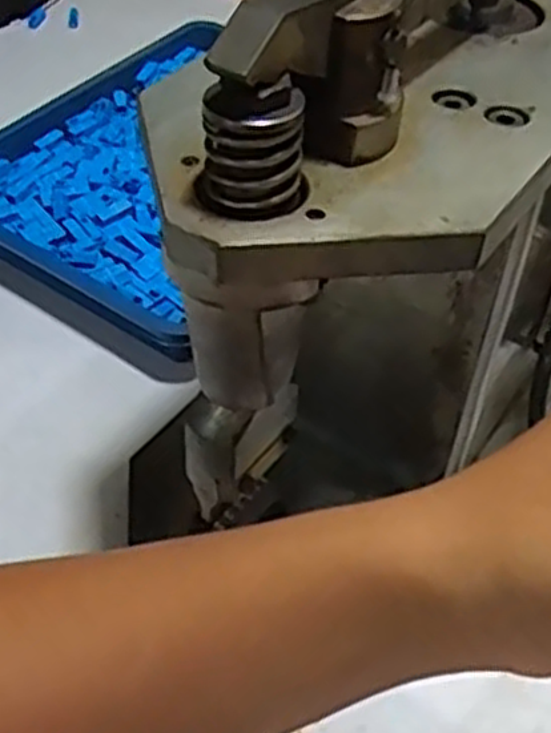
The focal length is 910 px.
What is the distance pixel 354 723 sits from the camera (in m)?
0.40

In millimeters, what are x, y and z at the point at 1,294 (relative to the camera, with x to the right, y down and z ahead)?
(-173, -46, 558)

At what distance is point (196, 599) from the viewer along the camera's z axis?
26.1 centimetres

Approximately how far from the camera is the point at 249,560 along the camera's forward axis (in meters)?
0.26

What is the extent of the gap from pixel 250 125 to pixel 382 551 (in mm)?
120

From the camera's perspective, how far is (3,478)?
0.47 metres

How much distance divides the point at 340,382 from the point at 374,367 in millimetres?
24

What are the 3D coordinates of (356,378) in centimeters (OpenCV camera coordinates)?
(3.7, 0.5, 43.3)

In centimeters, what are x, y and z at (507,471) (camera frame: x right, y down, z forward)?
(5.8, 2.6, 24.0)

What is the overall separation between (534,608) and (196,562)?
94 mm

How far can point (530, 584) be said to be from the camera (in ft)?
0.73

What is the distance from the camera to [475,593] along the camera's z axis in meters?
0.23

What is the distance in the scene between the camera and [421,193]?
28.2 centimetres

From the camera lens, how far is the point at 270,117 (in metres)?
0.25

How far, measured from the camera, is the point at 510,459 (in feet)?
0.80
